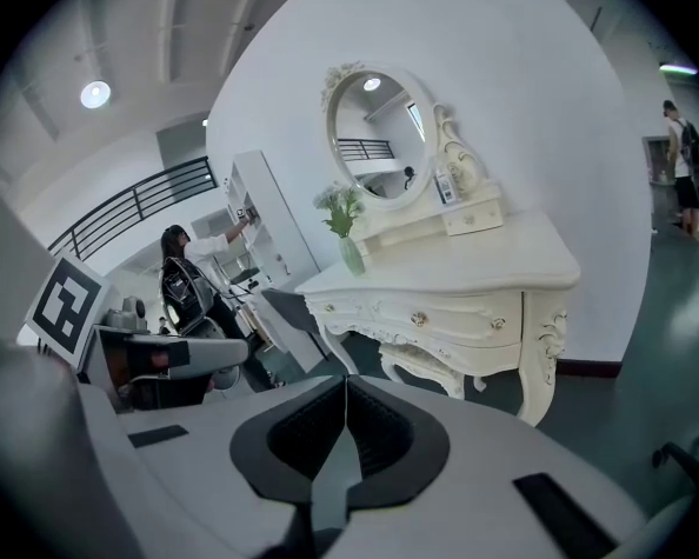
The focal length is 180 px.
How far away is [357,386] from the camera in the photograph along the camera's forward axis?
3.40 inches

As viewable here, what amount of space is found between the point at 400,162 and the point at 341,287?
0.570 m

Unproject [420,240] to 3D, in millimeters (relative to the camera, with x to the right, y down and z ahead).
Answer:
(266, -147, 636)

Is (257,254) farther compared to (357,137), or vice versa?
(257,254)

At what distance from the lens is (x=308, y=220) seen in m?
1.298

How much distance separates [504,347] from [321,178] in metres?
1.124

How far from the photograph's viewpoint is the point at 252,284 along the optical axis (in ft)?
7.780

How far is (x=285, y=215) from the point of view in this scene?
1.399 metres

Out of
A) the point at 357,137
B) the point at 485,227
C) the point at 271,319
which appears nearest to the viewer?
the point at 485,227

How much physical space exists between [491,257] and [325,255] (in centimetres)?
118.8

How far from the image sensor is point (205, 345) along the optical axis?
0.396 ft

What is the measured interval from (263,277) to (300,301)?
1556 millimetres

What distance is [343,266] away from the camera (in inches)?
33.95

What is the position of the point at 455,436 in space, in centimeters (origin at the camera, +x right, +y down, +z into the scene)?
(3.7, 5.4, 4.4)

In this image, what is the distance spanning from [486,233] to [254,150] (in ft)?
5.873

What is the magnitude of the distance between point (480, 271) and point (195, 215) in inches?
155.70

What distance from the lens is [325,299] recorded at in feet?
2.324

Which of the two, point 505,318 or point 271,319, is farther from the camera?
point 271,319

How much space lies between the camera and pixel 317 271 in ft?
5.079

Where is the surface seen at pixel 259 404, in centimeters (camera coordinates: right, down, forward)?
(-4.1, 5.7, 6.6)

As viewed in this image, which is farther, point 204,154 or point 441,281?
point 204,154

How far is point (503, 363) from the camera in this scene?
0.277 metres

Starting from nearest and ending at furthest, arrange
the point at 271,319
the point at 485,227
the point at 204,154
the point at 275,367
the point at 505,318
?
the point at 505,318, the point at 485,227, the point at 271,319, the point at 275,367, the point at 204,154
